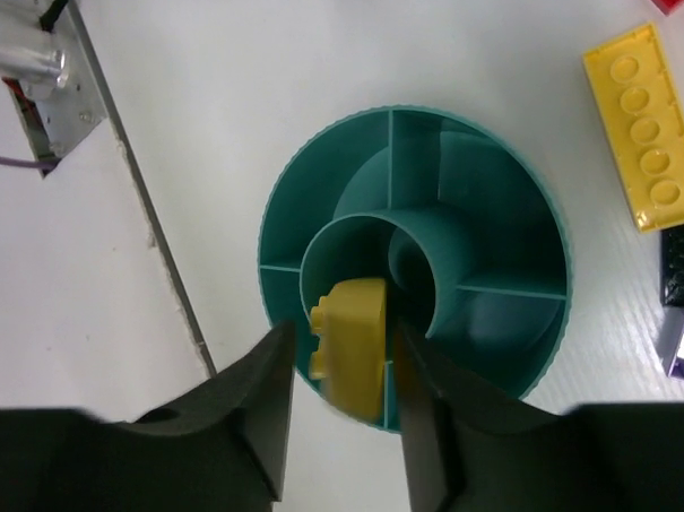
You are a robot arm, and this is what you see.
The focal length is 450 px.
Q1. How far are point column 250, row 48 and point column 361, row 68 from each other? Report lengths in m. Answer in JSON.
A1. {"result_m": 0.095}

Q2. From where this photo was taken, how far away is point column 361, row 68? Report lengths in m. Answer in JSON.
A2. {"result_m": 0.291}

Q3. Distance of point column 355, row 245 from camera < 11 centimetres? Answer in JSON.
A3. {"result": false}

